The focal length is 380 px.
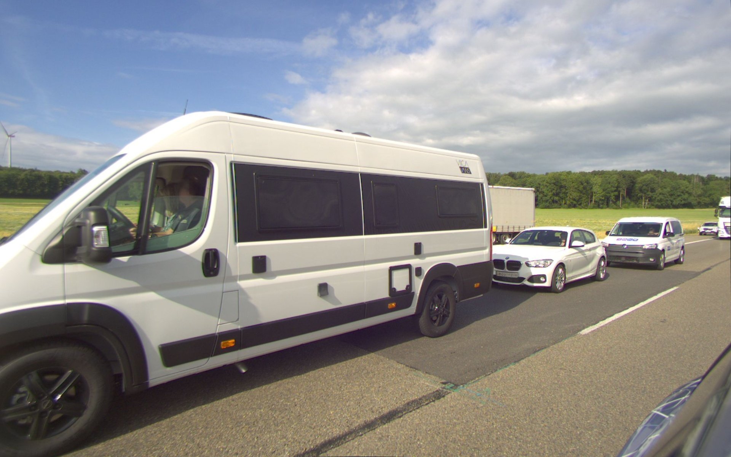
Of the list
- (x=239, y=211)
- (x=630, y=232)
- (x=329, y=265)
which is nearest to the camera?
(x=239, y=211)

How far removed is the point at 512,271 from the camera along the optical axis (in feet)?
27.3

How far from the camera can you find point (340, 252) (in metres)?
3.89

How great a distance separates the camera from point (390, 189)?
4495 millimetres

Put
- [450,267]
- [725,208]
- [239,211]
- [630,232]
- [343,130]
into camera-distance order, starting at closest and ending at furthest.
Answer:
1. [239,211]
2. [343,130]
3. [450,267]
4. [630,232]
5. [725,208]

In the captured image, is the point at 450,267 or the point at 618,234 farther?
the point at 618,234

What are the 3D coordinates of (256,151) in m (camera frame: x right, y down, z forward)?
(-0.93, -0.63, 3.39)

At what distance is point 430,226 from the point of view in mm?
4810

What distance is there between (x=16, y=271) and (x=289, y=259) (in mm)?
1880

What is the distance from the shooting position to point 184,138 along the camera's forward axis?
3.01 m

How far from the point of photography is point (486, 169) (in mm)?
5821

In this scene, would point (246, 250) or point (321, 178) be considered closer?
point (246, 250)

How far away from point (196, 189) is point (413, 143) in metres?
2.70

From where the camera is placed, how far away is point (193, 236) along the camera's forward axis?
118 inches

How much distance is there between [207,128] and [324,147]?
1.17 meters

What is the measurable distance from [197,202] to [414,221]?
2.50 metres

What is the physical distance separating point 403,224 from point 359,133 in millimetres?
1131

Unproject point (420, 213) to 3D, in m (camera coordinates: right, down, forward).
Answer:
(0.73, -0.12, 4.63)

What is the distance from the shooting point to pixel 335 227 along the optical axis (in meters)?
3.82

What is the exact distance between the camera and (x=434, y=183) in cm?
485

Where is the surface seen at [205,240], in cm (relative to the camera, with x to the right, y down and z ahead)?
(-124, 13, 302)

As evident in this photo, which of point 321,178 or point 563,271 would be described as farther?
point 563,271

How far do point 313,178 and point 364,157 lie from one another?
741 mm
